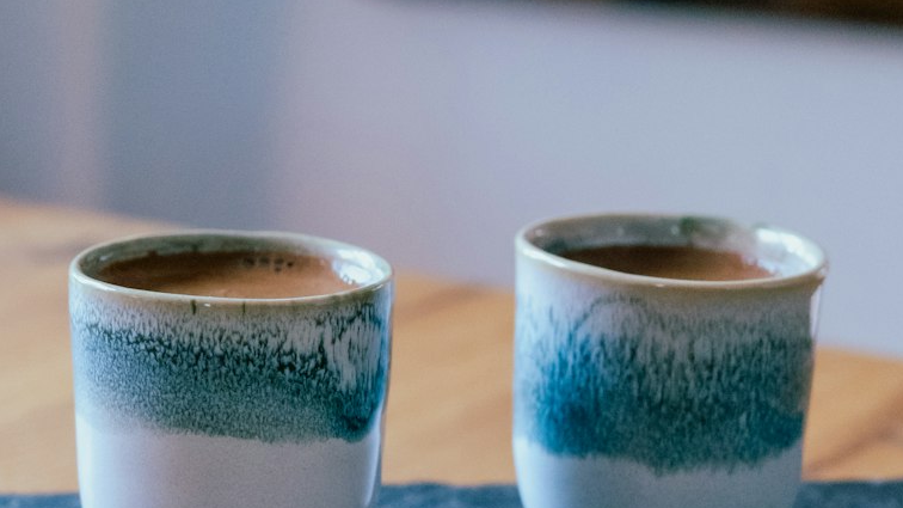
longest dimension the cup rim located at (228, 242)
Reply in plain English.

A ruler laid along the cup rim located at (228, 242) would read about 7.6 cm.

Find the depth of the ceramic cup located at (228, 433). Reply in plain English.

By my estimate, the ceramic cup located at (228, 433) is 56.5 cm from the camera.

